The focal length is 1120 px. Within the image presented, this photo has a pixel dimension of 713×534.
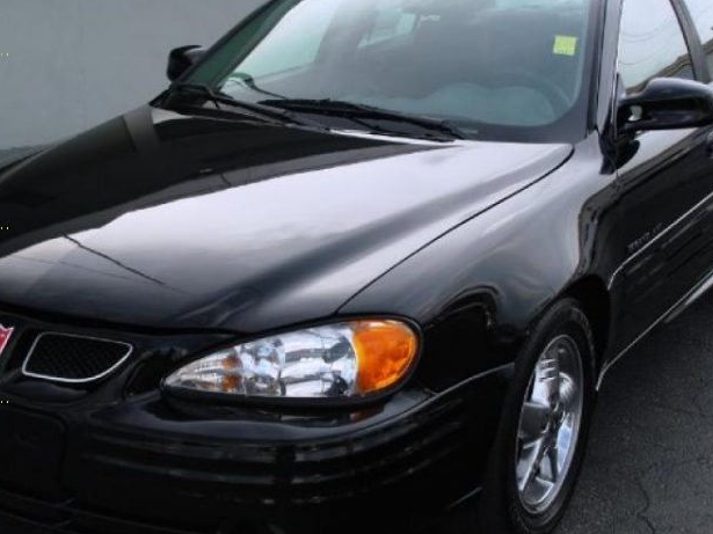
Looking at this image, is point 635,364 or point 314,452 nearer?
point 314,452

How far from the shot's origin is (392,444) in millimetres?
2470

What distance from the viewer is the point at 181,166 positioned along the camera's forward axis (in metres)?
3.23

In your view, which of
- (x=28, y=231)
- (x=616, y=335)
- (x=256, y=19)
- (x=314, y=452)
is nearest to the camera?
(x=314, y=452)

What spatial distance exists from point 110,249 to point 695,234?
2279 mm

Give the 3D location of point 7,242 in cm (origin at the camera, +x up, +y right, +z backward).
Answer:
(6, -89, -283)

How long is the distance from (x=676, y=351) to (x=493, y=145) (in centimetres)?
176

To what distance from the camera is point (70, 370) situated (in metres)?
2.51

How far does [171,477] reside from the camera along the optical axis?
2.40 meters

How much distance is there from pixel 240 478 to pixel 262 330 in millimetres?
321

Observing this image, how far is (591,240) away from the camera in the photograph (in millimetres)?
3208

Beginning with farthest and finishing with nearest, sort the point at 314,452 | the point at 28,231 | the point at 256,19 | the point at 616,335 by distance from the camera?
the point at 256,19 > the point at 616,335 > the point at 28,231 > the point at 314,452

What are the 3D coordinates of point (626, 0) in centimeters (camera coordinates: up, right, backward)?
(92, 94, -390)

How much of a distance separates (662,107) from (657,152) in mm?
242

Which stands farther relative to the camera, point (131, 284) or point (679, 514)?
point (679, 514)

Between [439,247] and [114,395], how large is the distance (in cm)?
86

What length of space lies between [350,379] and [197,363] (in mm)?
335

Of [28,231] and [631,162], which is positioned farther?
[631,162]

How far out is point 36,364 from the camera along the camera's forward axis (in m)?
2.53

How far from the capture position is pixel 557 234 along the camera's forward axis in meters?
3.07

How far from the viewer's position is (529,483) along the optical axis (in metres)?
3.13

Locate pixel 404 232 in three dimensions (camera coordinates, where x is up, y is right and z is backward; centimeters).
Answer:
(9, 12, -279)

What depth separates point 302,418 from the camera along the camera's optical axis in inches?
95.2
